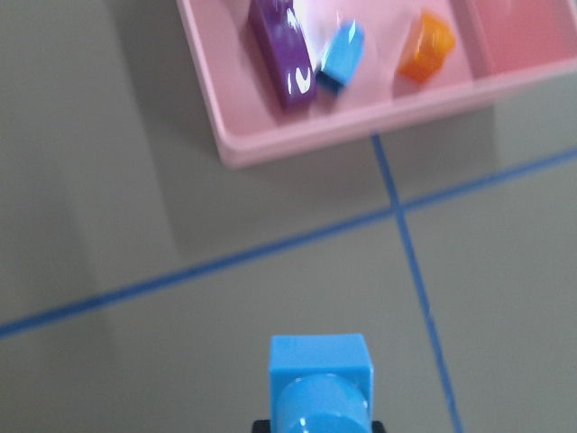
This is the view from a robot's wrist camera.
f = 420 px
Guess how far the spot at pixel 81,413 is from the lens. Answer in cm. Roughly is fine. Tell me briefly.
I'd estimate 33 cm.
How far from the camera would you say the spot at pixel 548,152 is? Answer in cm. Roughly is fine. Tell me briefly.
Looks like 46 cm.
Determine whether the spot at pixel 315,286 or the spot at pixel 489,46 is closer to the camera. Tell me briefly.
I'd say the spot at pixel 315,286.
Now find how far the spot at pixel 435,80 is from the spot at pixel 548,152. Answer in cm. Roughly is fine. Tell me briefly.
Close to 15 cm.
What's the 3D distance the spot at pixel 489,46 to the spot at pixel 315,286? Answer in cm. Roughly is fine. Tell me briefly.
It comes to 32 cm.
In this picture, how far from the camera is the spot at pixel 435,80? Answer in cm. Roughly is fine. Tell me briefly.
Approximately 43 cm.
